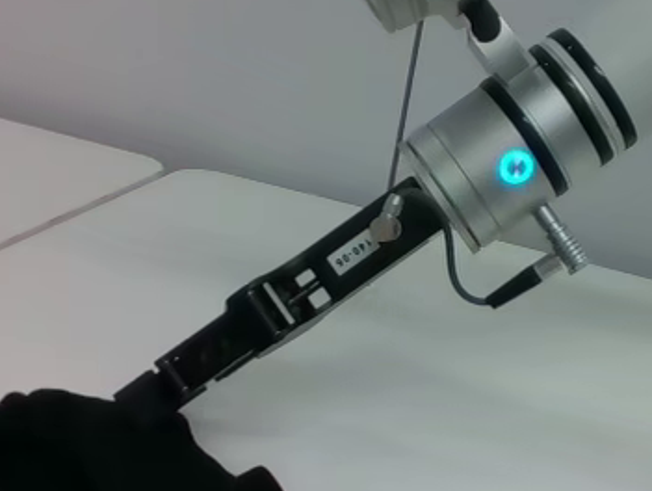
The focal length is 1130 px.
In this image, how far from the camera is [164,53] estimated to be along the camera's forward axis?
91.4cm

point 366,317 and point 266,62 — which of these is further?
point 266,62

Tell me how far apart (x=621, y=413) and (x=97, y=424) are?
0.283 m

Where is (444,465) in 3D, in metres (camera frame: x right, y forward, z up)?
(0.054, 0.509, -0.100)

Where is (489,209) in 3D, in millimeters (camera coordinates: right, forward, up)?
(64, 437, 14)

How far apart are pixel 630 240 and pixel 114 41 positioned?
1.432 feet

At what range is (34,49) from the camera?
37.14 inches

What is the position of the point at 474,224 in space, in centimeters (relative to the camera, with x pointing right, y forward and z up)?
(5.8, 44.0, 0.8)

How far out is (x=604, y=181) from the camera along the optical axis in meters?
0.848

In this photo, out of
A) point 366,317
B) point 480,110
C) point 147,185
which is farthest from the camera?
point 147,185

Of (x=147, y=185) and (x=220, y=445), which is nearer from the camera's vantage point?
(x=220, y=445)

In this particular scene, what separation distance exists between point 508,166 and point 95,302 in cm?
28.1

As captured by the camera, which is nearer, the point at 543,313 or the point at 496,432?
the point at 496,432

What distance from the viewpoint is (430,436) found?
1.754ft

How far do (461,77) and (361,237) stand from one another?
1.357 ft

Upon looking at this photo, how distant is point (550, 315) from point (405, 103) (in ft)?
0.764

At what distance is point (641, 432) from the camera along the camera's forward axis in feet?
1.881

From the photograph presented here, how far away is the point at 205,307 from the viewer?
2.103 feet

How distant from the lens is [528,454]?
1.740 ft

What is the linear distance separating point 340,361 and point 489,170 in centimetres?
19.9

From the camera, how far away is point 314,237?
790 millimetres

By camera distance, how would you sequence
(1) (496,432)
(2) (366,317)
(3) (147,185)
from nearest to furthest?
(1) (496,432) → (2) (366,317) → (3) (147,185)

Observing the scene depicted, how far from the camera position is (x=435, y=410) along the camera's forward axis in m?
0.562
